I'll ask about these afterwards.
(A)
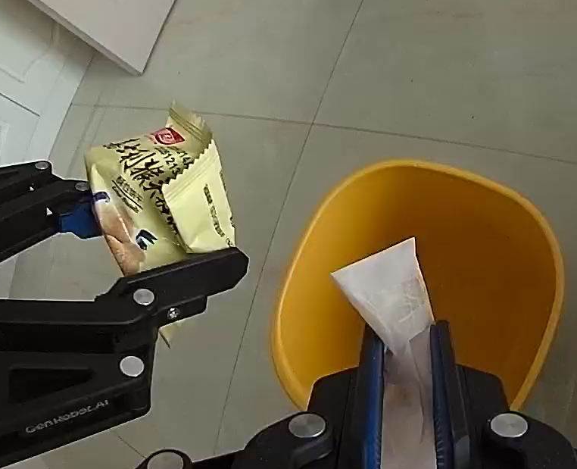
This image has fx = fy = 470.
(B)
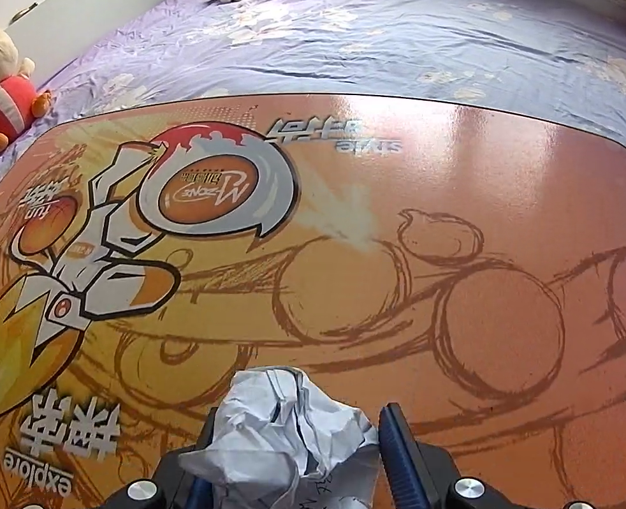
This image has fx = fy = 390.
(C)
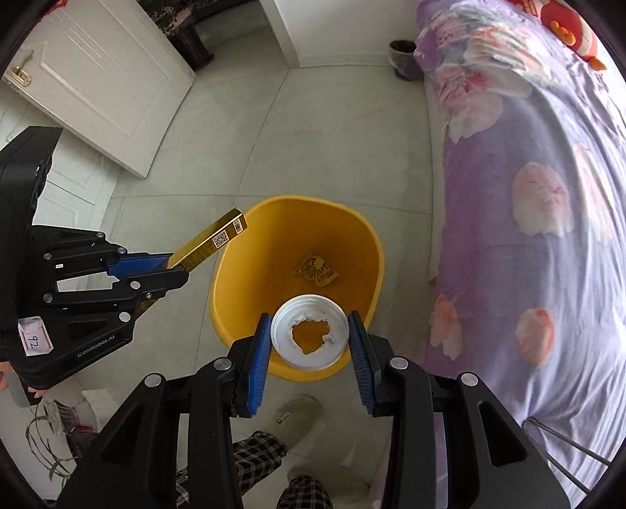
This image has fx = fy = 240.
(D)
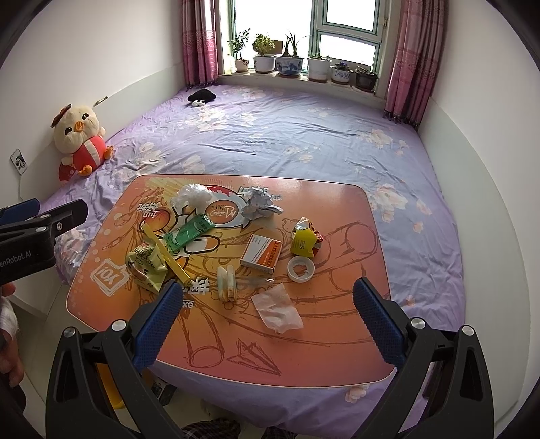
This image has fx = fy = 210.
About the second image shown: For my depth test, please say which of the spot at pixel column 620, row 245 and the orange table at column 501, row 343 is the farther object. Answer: Probably the spot at pixel column 620, row 245.
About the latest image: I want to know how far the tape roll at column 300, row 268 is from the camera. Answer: That's 0.303 metres.
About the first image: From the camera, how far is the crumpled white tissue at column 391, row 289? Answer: Looks like 0.117 metres.
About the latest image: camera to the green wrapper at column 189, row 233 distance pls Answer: Its depth is about 0.336 metres.
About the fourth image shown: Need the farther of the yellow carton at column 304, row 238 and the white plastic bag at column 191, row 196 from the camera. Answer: I think the white plastic bag.
